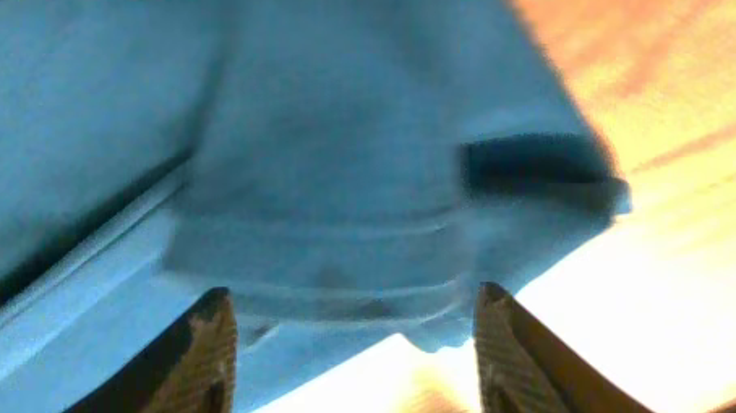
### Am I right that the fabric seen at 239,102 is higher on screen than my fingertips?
Yes.

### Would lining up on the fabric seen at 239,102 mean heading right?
no

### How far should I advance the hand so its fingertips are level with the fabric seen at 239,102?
Moving straight along its axis, the tool tip reaches the level of the fabric seen at 239,102 after 10.5 centimetres.

